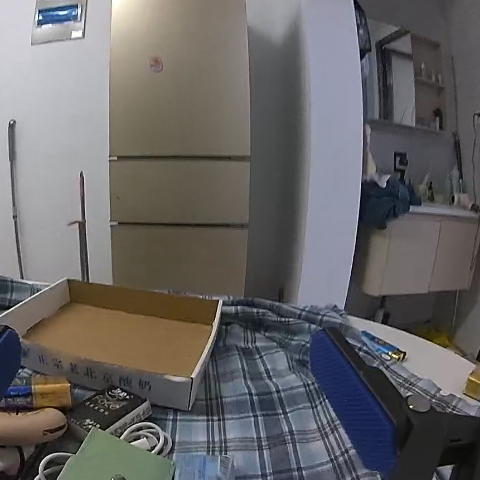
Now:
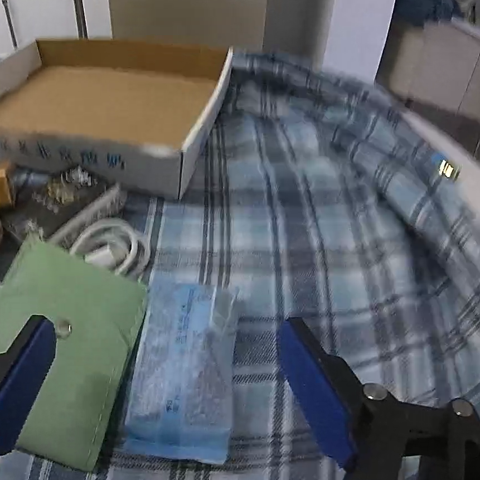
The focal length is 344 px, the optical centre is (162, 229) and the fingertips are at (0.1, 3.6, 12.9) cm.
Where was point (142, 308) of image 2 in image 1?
[171, 472]
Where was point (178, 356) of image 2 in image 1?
out of view
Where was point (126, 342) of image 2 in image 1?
out of view
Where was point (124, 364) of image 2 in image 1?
out of view
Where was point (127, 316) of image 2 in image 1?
[161, 478]
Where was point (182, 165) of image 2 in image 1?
[192, 388]
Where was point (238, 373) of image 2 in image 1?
out of view
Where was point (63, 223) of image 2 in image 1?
[113, 422]
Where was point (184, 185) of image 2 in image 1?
[192, 401]
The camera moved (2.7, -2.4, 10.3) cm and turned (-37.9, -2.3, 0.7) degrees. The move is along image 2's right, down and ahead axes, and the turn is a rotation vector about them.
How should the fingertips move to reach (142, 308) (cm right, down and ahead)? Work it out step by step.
Match in image 1: (171, 472)
Lens distortion: too large to triangulate
Depth: about 16.4 cm
Right of the camera = (x - centre x) * depth / focal length = (142 - 162) * 16.4 / 344 = -1.0 cm
Down from the camera = (y - centre y) * depth / focal length = (308 - 229) * 16.4 / 344 = 3.8 cm
From the fingertips = (right, down, depth) - fingertips = (-1.0, 3.8, 16.4) - (0.1, 3.6, 12.9) = (-1.1, 0.2, 3.5) cm
Would closing now pinch that exact spot? no
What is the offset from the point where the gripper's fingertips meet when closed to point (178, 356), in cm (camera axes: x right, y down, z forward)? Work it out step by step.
Match in image 1: out of view, so can't triangulate
Depth: about 12.7 cm
Right of the camera: about 0.6 cm
Down from the camera: about 4.9 cm
From the fingertips = (right, down, depth) - fingertips = (0.6, 4.9, 12.7) - (0.1, 3.6, 12.9) = (0.5, 1.3, -0.2) cm
Would closing now pinch that exact spot? maybe
